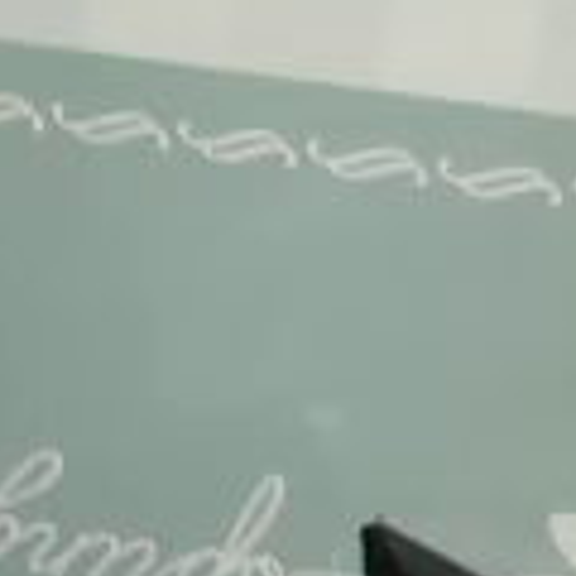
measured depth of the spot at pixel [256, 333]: 12.4 in
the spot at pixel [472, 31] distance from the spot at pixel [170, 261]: 4.0 in
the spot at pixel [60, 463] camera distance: 12.5 in
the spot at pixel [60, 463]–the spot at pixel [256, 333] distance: 2.7 in
